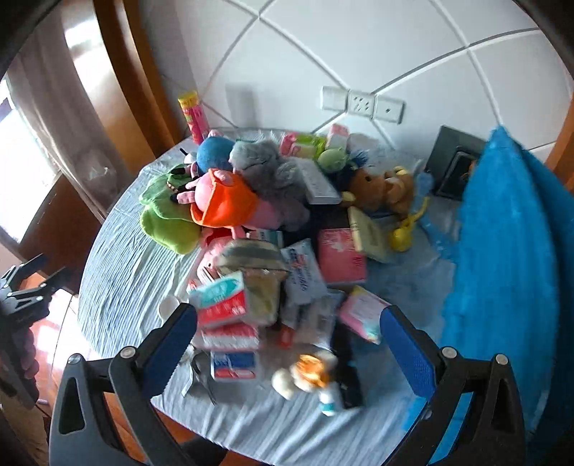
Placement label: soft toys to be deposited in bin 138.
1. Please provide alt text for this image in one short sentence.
A pile of soft toys and assorted packages lies on a cloth-covered surface beneath a robotic gripper.
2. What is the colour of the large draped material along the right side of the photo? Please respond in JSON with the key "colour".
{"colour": "blue"}
3. Quick check: how far is the red-and-white packets located at 230,315 from the pale blue cloth located at 118,265?
It's about 445 millimetres.
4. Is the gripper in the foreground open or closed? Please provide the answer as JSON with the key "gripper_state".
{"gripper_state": "open"}
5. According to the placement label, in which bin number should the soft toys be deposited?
Bin 138
